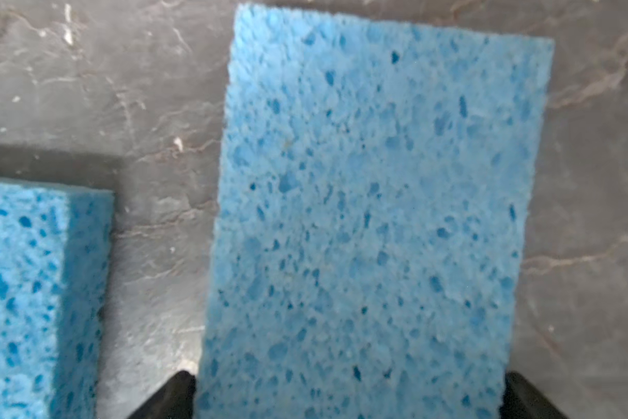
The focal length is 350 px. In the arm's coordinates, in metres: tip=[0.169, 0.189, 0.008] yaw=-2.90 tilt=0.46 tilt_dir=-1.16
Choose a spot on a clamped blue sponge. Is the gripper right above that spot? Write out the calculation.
Clamped blue sponge: pixel (367, 227)
Where the gripper would land: (355, 377)
Offset right in the image ≈ 0.003 m
Offset up in the image ≈ 0.042 m
Image right, in the arm's axes = (cos(yaw), sin(yaw)) = (cos(-2.90), sin(-2.90)) = (-0.971, -0.239)
Image up, in the arm's axes = (-sin(yaw), cos(yaw)) = (0.239, -0.971)
Move = offset right * image right + offset up * image up = 0.003 * (-0.971, -0.239) + 0.042 * (0.239, -0.971) = (0.007, -0.041) m
Target = tip + move = (0.169, 0.189) + (0.007, -0.041) = (0.176, 0.148) m
Distance to move = sqrt(0.007^2 + (-0.041)^2) = 0.042 m
Lined up (within 0.02 m)? 0.042 >= 0.02, so no
